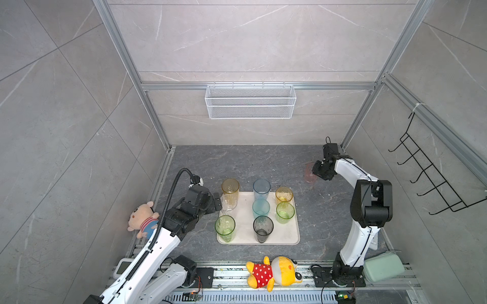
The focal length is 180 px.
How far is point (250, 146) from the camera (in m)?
1.238
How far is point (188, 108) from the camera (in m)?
1.055
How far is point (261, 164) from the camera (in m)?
1.144
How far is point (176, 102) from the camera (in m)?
1.028
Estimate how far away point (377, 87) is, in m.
0.935
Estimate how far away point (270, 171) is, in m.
1.105
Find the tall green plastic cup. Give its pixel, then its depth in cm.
(225, 228), 85.1 cm
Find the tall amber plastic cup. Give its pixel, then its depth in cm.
(230, 193), 85.2 cm
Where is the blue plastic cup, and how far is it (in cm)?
(262, 186), 90.5 cm
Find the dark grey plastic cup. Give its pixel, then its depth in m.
(263, 226), 0.719 m
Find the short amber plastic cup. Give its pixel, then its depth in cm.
(283, 194), 97.1 cm
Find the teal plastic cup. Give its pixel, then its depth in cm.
(260, 207), 91.7 cm
